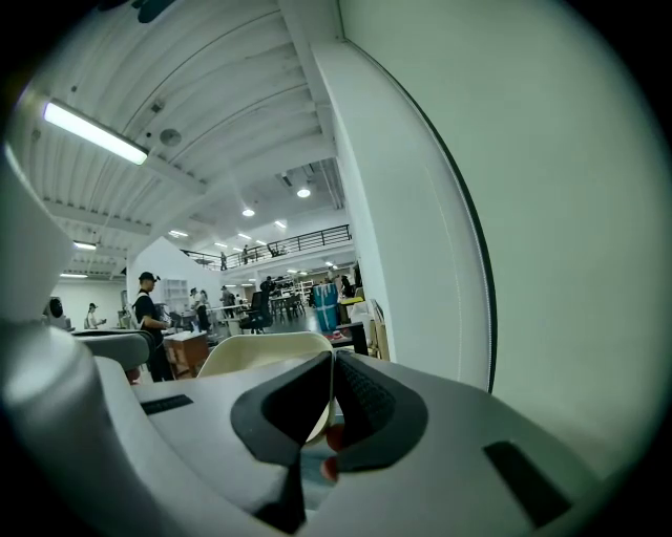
[request] does the surface at column 326, row 310 sit further than 210 centimetres away from the lens
A. No
B. Yes
[reply] B. Yes
[request] does the surface at column 468, row 228 sit further than 20 centimetres away from the lens
A. No
B. Yes
[reply] B. Yes
[request] does the surface at column 401, row 212 sit further than 70 centimetres away from the lens
A. Yes
B. No
[reply] B. No
[request] does the surface at column 454, row 210 sit further than 71 centimetres away from the lens
A. Yes
B. No
[reply] B. No
[request] does the surface at column 398, row 215 sit further than 60 centimetres away from the lens
A. Yes
B. No
[reply] B. No
[request] does the surface at column 368, row 184 sit further than 20 centimetres away from the lens
A. Yes
B. No
[reply] A. Yes
[request] How much distance separates the camera from the surface at column 263, row 157?
A. 168.5 centimetres
B. 338.8 centimetres
[reply] A. 168.5 centimetres
